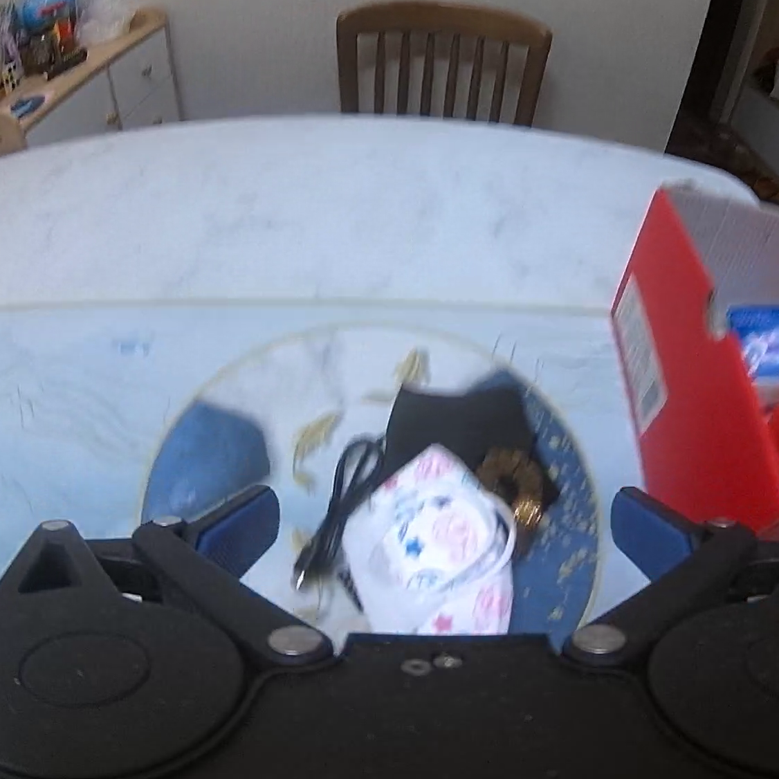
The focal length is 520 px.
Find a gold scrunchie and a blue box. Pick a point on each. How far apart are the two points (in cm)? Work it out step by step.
Gold scrunchie: pixel (512, 485), depth ≈ 23.9 cm
Blue box: pixel (765, 343), depth ≈ 30.2 cm
Difference in the image plane ≈ 19.6 cm
Depth difference = 30.2 − 23.9 = 6.3 cm
Straight-line distance = √(difference in the image plane² + depth difference²) = √(19.6² + 6.3²) = 20.6 cm
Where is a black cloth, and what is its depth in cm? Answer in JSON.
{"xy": [461, 419], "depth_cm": 27.3}
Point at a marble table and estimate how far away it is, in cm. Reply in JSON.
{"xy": [253, 212], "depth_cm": 39.9}
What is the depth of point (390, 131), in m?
0.502
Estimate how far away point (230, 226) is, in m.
0.384
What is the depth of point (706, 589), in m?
0.071
